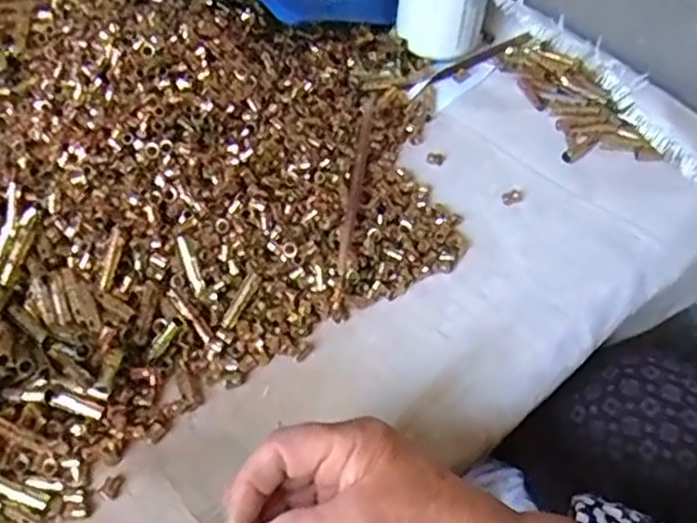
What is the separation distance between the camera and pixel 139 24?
488mm

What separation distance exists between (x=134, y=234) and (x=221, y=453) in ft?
0.498

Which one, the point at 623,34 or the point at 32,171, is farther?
the point at 623,34

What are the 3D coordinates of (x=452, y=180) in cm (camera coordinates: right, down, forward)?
(7.8, -6.1, 53.2)

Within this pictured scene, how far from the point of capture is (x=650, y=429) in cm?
41.8

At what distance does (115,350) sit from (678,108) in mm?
435

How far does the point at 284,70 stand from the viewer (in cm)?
53.5

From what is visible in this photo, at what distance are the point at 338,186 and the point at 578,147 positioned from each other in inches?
7.65

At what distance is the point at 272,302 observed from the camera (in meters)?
0.456

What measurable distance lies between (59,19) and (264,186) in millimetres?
184

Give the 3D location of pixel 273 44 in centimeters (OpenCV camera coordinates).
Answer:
(-5.8, -16.8, 55.1)

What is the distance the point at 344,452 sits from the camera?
12.16 inches

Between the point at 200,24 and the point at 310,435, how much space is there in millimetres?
333

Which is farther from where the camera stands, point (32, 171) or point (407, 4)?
point (407, 4)

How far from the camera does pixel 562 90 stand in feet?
1.903

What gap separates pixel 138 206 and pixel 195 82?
0.094m

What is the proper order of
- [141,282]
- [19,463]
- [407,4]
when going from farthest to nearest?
[407,4] > [141,282] > [19,463]

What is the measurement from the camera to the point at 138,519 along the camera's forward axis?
38.4 centimetres

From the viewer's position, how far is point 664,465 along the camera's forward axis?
1.355ft

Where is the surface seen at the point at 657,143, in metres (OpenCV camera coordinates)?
(0.225, -0.086, 0.517)

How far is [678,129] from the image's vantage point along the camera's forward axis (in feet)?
1.680

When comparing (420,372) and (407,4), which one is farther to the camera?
(407,4)

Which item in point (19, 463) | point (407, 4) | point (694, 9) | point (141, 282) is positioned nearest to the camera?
point (19, 463)
